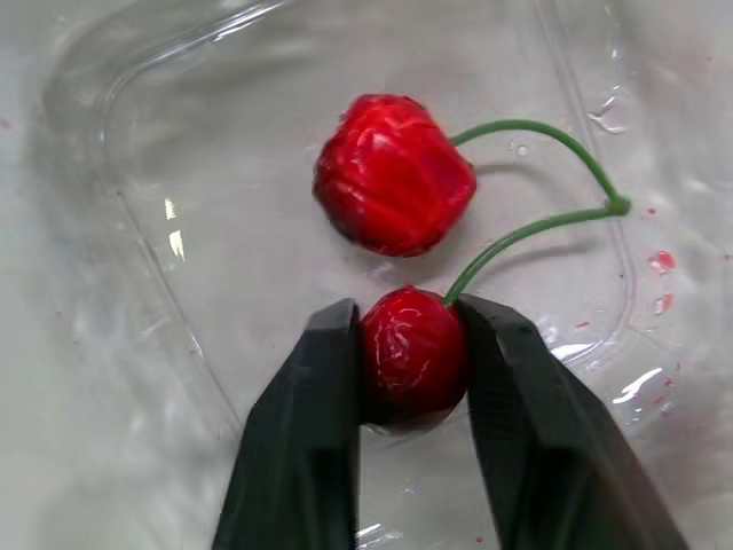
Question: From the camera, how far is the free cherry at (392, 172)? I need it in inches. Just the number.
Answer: 3

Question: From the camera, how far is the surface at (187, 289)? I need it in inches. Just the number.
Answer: 4

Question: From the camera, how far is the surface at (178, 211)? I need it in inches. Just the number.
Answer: 4

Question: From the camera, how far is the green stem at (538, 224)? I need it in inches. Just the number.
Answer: 4

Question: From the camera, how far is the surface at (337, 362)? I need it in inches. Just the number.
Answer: 3

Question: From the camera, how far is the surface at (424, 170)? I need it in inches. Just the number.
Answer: 3

